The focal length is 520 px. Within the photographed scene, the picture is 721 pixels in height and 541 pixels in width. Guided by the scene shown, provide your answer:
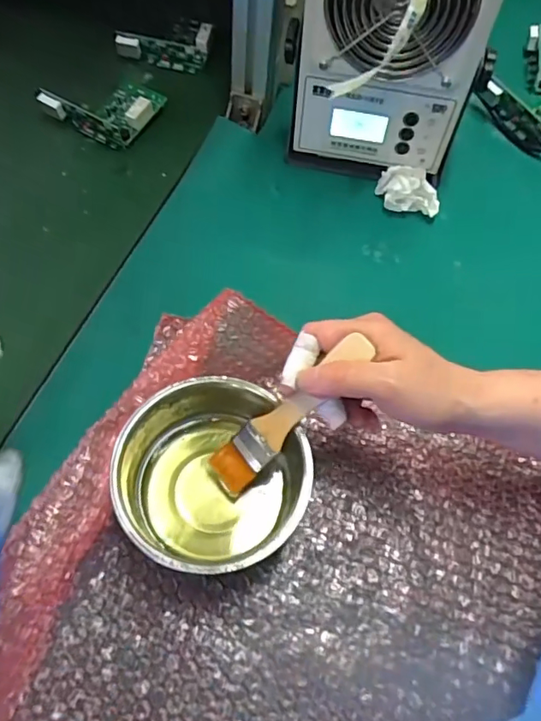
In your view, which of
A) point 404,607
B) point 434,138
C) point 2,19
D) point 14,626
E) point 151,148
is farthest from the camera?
point 2,19

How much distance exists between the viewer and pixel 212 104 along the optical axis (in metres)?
0.64

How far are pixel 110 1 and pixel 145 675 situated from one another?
699mm

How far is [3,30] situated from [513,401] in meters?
0.71

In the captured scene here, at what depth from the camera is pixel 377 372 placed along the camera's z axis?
294mm

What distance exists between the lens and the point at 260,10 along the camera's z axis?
490 millimetres

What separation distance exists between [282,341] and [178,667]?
0.784ft

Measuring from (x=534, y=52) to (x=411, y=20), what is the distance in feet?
1.27

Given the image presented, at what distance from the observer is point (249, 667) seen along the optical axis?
33.3 centimetres

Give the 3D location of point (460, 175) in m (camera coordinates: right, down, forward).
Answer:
(0.203, -0.198, 0.559)

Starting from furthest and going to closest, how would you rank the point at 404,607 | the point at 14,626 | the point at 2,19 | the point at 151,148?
the point at 2,19 → the point at 151,148 → the point at 404,607 → the point at 14,626

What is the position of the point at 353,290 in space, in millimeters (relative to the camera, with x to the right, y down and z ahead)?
(83, -71, 529)

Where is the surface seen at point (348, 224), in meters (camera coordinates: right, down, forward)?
(0.079, -0.137, 0.529)

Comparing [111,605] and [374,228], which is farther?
[374,228]

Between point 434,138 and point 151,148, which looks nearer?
point 434,138

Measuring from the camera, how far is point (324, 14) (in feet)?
1.38

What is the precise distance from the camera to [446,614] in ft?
1.15

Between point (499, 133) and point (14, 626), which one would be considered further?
point (499, 133)

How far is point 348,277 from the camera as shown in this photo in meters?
0.52

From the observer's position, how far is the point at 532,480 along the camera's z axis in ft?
1.31

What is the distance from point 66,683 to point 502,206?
562 mm

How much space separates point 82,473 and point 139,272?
23.4cm

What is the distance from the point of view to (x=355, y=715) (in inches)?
12.69
